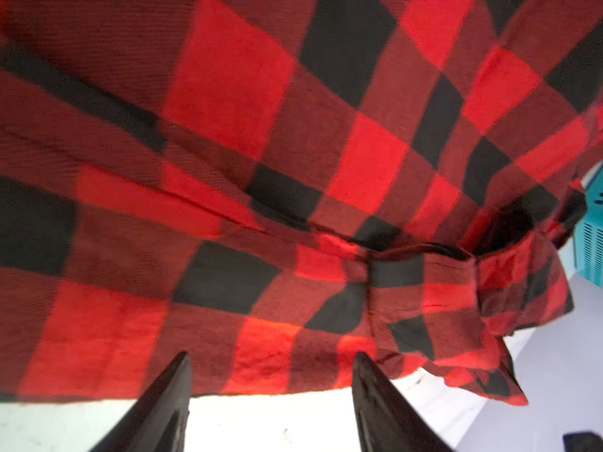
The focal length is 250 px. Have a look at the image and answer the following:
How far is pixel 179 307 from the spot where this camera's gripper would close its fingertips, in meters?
0.047

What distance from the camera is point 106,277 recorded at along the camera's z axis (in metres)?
0.088

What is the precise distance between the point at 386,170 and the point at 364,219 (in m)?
0.028

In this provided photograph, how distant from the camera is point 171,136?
82mm

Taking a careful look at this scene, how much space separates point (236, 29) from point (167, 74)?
1.08 inches

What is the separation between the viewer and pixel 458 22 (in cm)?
13.7

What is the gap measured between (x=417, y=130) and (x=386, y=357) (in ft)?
0.509

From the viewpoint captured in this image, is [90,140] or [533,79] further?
[533,79]

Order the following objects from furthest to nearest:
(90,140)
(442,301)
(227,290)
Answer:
(442,301) → (227,290) → (90,140)

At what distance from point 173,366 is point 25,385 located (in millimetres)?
56

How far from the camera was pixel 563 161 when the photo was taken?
0.709 ft

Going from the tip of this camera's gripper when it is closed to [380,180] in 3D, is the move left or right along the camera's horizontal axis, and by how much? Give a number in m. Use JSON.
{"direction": "right", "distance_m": 0.052}

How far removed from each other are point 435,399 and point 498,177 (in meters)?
0.316

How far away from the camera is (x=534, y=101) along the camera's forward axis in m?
0.180

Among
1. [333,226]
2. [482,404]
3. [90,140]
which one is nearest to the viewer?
[90,140]

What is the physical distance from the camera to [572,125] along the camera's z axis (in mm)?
192

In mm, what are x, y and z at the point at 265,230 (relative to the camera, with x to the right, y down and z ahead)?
(-15, 2, 105)

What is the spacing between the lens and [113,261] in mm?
87

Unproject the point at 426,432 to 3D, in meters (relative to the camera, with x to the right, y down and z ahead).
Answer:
(0.029, 0.046, 0.064)

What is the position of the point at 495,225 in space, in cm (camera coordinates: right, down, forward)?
(17.1, 0.0, 24.6)

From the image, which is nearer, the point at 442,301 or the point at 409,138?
the point at 409,138

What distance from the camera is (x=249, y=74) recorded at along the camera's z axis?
0.089m

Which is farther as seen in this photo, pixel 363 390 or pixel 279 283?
pixel 279 283

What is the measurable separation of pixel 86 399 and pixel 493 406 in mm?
789

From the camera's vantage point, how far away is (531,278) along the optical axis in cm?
22.6

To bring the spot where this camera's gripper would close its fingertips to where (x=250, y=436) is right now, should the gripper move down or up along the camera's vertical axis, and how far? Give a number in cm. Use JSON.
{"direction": "down", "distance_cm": 9.3}

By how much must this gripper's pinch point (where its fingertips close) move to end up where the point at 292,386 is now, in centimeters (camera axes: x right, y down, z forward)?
(0.5, 3.8, 5.6)
